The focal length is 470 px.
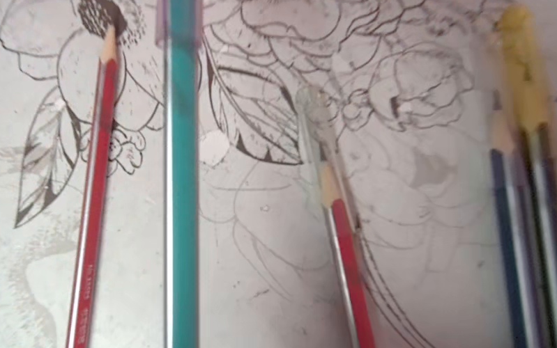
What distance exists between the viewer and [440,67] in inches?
6.80

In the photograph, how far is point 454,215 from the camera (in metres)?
0.166

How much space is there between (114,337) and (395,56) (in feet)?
0.435

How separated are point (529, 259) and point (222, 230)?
3.63 inches

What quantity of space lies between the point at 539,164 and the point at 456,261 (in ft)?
0.119

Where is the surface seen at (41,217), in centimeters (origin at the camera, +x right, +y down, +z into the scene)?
(-8.8, 1.5, 16.0)

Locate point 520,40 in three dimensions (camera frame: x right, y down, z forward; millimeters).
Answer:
(75, -40, 171)

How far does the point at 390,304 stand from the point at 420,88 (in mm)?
68

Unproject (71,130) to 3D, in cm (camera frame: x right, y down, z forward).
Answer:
(-7.8, -1.5, 16.5)

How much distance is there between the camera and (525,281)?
0.518 ft

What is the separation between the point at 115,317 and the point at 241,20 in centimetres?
10.9

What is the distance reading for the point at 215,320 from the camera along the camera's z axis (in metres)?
0.158

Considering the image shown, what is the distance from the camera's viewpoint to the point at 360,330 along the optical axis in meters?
0.159

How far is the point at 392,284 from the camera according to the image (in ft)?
0.531

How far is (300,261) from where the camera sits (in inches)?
6.37

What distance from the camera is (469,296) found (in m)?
0.162

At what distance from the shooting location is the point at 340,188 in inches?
6.52

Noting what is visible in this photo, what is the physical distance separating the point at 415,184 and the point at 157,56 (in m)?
0.099
